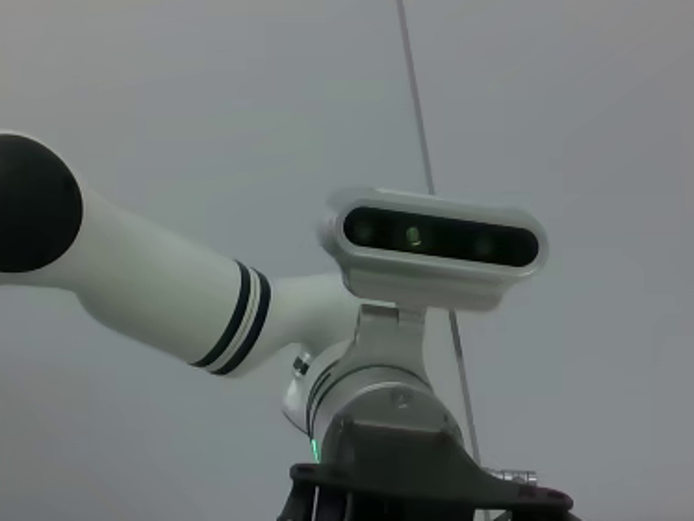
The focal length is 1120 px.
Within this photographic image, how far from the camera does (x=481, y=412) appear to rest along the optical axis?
84.5cm

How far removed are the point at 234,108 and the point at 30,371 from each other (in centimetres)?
24.3

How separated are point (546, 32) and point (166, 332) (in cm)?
40.9

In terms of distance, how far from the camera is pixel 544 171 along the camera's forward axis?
0.839m

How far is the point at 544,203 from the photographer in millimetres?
840

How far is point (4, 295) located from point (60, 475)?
138 mm

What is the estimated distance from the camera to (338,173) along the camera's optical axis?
82.9cm

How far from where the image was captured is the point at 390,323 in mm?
514

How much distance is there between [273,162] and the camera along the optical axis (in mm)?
825

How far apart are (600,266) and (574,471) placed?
158 millimetres

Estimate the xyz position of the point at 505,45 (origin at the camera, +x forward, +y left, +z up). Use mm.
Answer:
(832, -116, 157)

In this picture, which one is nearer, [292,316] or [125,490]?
[292,316]

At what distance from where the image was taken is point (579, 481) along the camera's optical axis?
2.797 feet

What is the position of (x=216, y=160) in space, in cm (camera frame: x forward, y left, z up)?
(82.3, 9.6, 7.3)

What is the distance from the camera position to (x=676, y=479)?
0.857 m

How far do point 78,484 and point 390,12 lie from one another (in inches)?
16.33

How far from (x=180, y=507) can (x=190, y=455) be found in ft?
0.130

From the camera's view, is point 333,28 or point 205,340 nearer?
point 205,340

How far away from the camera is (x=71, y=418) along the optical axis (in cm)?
82.0

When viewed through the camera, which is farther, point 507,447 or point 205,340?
point 507,447

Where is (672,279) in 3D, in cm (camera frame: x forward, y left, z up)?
(85.1, -24.5, -1.4)
